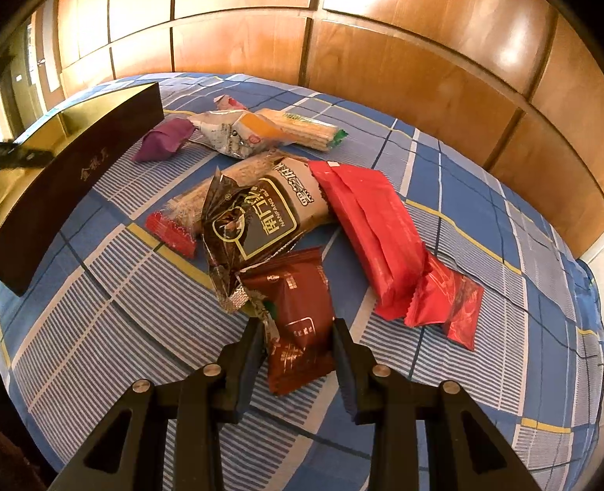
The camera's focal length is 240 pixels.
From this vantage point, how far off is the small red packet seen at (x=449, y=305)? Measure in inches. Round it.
~5 in.
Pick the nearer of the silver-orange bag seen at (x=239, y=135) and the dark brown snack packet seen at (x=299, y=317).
The dark brown snack packet.
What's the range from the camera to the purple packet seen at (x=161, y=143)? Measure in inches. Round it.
~7 in.
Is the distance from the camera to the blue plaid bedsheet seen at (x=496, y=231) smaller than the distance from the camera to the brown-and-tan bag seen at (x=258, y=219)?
No.
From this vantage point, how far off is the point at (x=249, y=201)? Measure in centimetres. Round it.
~13 cm.
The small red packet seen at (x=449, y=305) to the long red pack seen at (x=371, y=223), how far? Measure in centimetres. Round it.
~7 cm.
